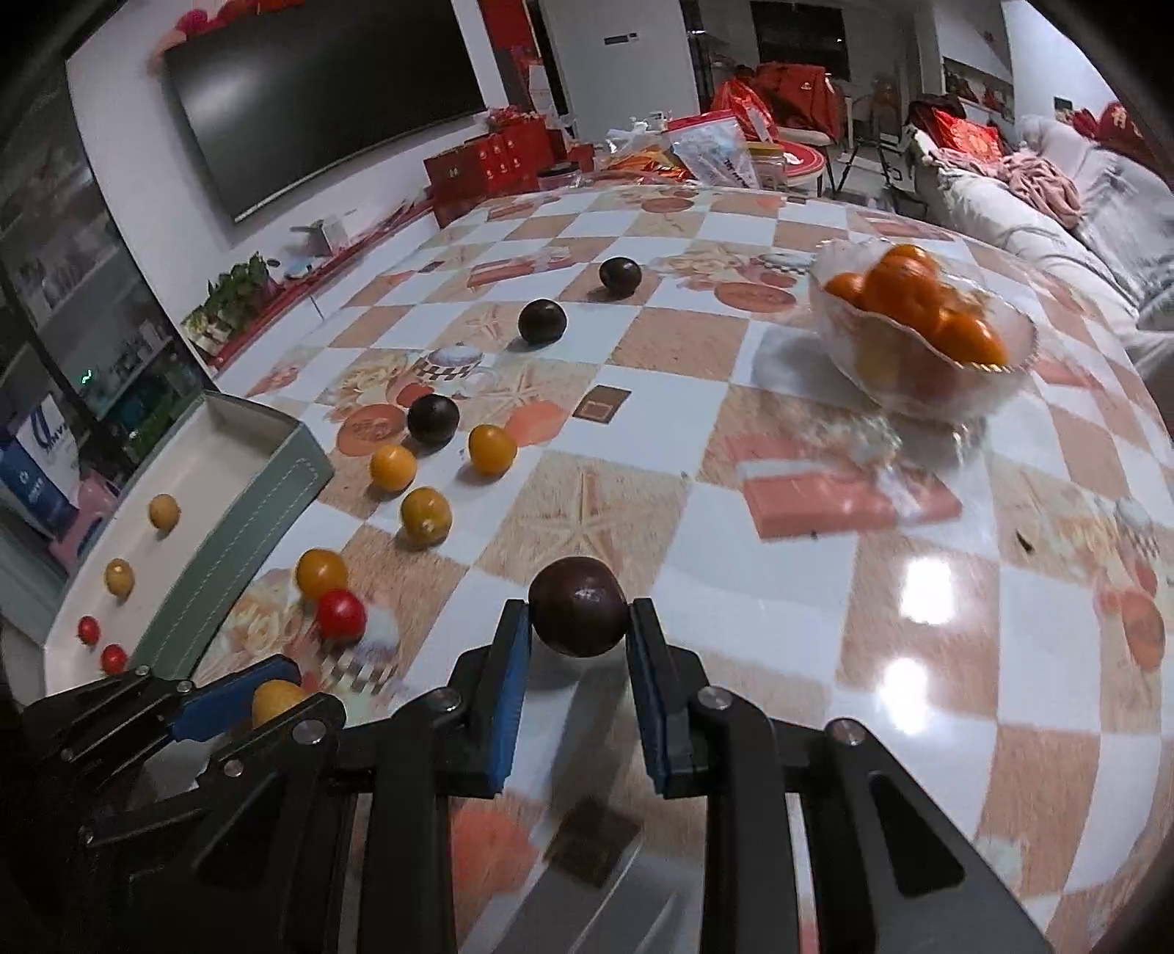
**Check which of the dark purple fruit at 577,597 and the red tomato at 340,617 is farther from the camera. Tell me briefly.**
The red tomato lies farther out.

**How much jaw opening does the dark purple fruit at 577,597 require? Tell me briefly.**
The dark purple fruit at 577,597: about 2.5 cm.

**Find the distance between the dark purple fruit at 577,597 and the red tomato at 340,617. Tell me briefly.**
That's roughly 9.3 cm.

